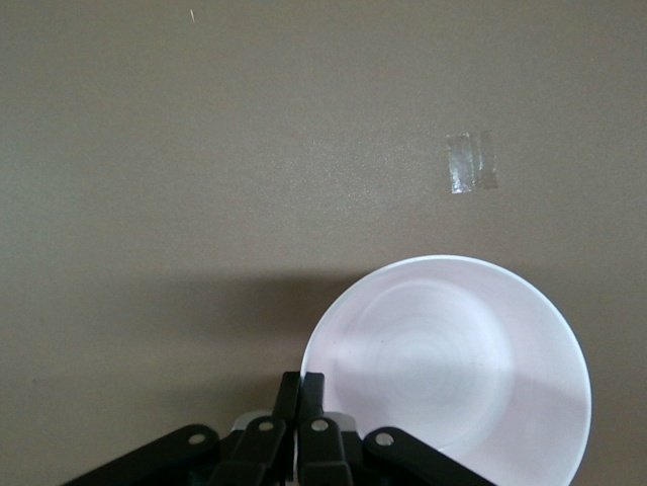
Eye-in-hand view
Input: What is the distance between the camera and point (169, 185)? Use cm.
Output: From the lens, point (169, 185) is about 19.9 centimetres away.
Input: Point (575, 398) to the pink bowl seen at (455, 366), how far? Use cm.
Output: The actual distance between point (575, 398) and the pink bowl seen at (455, 366) is close to 5.3 centimetres.
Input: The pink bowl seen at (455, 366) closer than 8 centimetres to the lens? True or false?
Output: False
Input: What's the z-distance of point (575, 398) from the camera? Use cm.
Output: Along the camera's viewing axis, point (575, 398) is 15.1 centimetres out.
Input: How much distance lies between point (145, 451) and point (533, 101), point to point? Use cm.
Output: The segment joining point (145, 451) and point (533, 101) has a length of 21.7 centimetres.
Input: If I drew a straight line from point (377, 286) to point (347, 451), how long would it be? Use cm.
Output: Measured point to point, point (377, 286) and point (347, 451) are 8.7 centimetres apart.
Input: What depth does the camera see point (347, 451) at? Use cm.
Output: Point (347, 451) has a depth from the camera of 11.1 centimetres.
